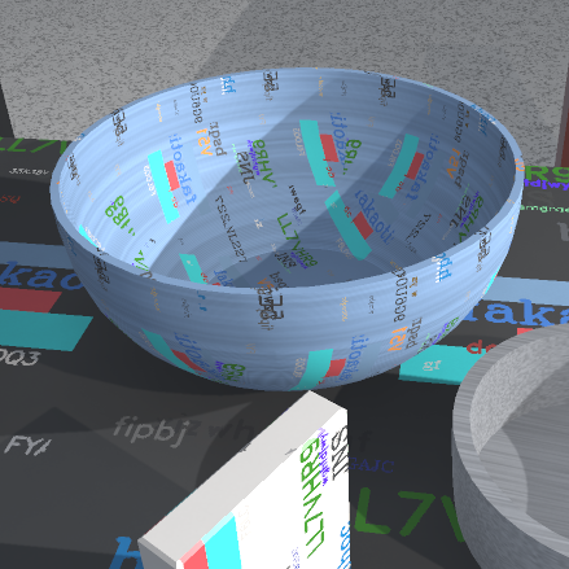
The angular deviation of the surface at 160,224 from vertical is 36°.
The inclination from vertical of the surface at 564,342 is 1°.
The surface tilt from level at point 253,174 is 56°.
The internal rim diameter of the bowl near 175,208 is 15.0cm.
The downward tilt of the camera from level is 36°.
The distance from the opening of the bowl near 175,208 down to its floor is 6.4cm.
